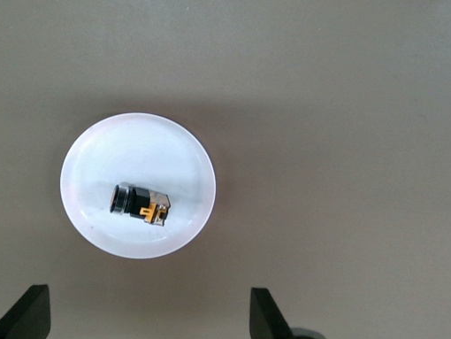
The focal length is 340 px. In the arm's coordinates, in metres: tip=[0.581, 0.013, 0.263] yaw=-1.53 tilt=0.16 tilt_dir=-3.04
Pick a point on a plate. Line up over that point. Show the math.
Plate: pixel (147, 151)
Where the gripper would land: (162, 161)
Gap right in the image ≈ -0.018 m
Gap up in the image ≈ 0.012 m
Image right, in the arm's axes = (cos(yaw), sin(yaw)) = (cos(-1.53), sin(-1.53)) = (0.041, -0.999)
Image up, in the arm's axes = (-sin(yaw), cos(yaw)) = (0.999, 0.041)
Move = gap right × image right + gap up × image up = -0.018 × (0.041, -0.999) + 0.012 × (0.999, 0.041) = (0.011, 0.018) m
New position = tip + move = (0.581, 0.013) + (0.011, 0.018) = (0.592, 0.031) m
Length of the move = √(0.011² + 0.018²) = 0.021 m
Lined up before moving (within 0.02 m)? 0.021 ≥ 0.02, so no
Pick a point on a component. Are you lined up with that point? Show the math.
Component: pixel (147, 204)
Where the gripper would land: (162, 161)
Gap right in the image ≈ -0.018 m
Gap up in the image ≈ -0.043 m
Image right, in the arm's axes = (cos(yaw), sin(yaw)) = (cos(-1.53), sin(-1.53)) = (0.041, -0.999)
Image up, in the arm's axes = (-sin(yaw), cos(yaw)) = (0.999, 0.041)
Move = gap right × image right + gap up × image up = -0.018 × (0.041, -0.999) + (-0.043) × (0.999, 0.041) = (-0.044, 0.016) m
New position = tip + move = (0.581, 0.013) + (-0.044, 0.016) = (0.537, 0.029) m
Length of the move = √((-0.044)² + 0.016²) = 0.047 m
Lined up (within 0.02 m)? 0.047 ≥ 0.02, so no
